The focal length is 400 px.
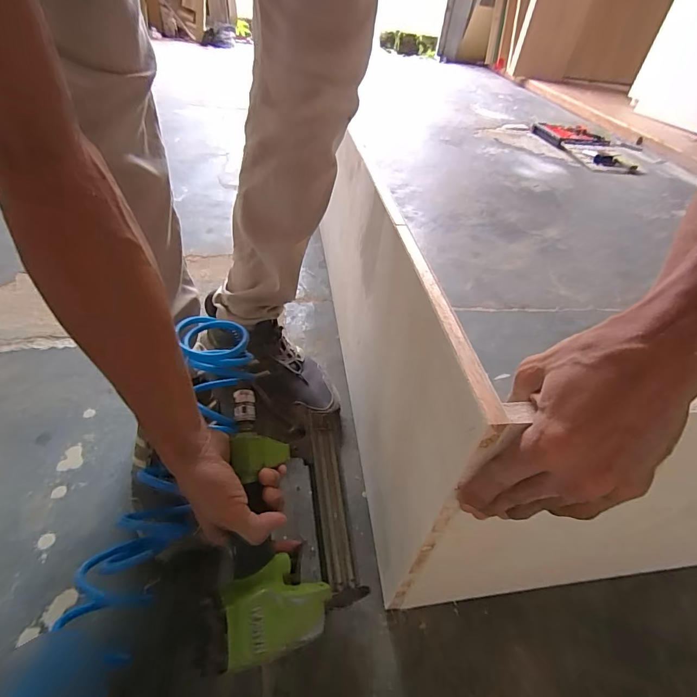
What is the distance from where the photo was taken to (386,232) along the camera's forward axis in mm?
427

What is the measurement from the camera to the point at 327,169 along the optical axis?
0.471 m

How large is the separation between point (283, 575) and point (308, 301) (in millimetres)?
562

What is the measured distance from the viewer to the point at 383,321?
44.7cm

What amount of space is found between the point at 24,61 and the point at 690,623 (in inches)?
30.42

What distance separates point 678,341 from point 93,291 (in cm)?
36.6

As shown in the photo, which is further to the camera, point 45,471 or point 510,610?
point 45,471

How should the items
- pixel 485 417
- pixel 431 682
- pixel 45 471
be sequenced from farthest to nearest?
pixel 45 471 > pixel 431 682 > pixel 485 417

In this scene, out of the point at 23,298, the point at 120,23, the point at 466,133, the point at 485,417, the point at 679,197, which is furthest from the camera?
the point at 466,133

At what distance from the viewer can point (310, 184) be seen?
0.478 meters

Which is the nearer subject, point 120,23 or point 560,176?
point 120,23

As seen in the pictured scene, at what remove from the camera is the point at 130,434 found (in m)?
0.568

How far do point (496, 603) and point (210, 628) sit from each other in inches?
12.65

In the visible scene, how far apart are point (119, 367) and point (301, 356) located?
344mm

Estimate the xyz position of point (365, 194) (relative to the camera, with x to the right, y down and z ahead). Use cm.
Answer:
(2.2, -20.8, 53.7)

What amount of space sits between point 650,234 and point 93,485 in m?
1.632

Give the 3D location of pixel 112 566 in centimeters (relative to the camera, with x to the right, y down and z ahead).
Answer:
(-22.5, 20.8, 37.9)

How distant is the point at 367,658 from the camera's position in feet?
1.365

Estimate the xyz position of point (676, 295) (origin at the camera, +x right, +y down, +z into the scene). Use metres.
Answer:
(0.171, -0.028, 0.206)

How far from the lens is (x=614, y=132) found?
2.227m

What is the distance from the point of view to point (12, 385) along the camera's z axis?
0.620 meters

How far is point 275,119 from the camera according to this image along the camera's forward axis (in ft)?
1.414

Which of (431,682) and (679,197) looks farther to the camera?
(679,197)
